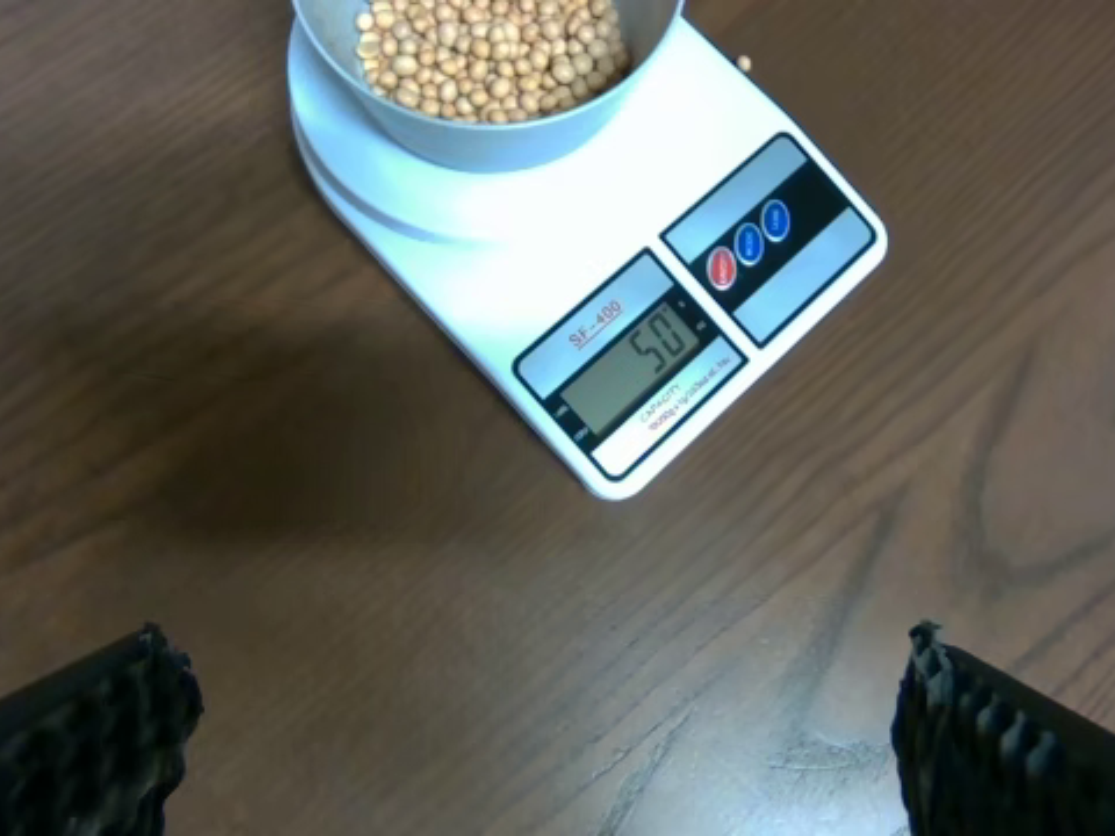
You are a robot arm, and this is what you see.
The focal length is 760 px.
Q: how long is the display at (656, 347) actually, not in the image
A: ~52 millimetres.
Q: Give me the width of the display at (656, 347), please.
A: ~20 millimetres.
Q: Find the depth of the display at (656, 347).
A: ~268 millimetres.
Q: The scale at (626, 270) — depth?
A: ~270 millimetres.
